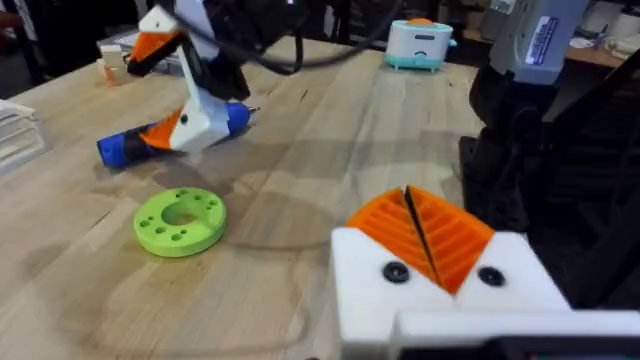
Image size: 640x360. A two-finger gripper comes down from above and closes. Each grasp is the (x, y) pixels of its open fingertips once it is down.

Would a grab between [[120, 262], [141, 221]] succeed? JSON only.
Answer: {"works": false, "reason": "finger_hits_object"}

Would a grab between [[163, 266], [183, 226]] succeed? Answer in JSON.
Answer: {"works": true}

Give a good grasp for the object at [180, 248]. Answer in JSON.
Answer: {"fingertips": [[145, 269], [189, 221]]}

